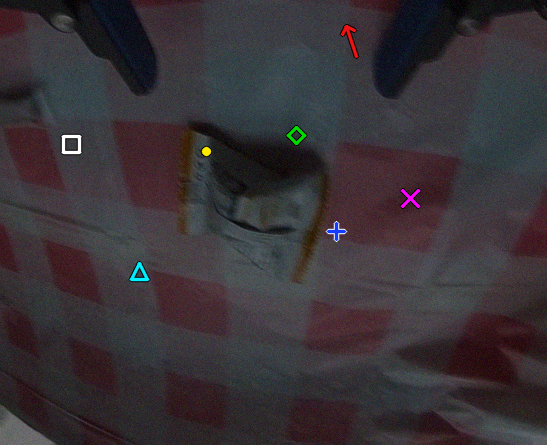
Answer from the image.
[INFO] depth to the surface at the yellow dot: 0.145 m
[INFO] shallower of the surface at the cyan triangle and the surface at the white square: The surface at the white square
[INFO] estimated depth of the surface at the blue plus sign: 0.167 m
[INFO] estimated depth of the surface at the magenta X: 0.146 m
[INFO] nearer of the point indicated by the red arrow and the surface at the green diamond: The point indicated by the red arrow
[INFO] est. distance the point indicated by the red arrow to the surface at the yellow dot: 0.081 m
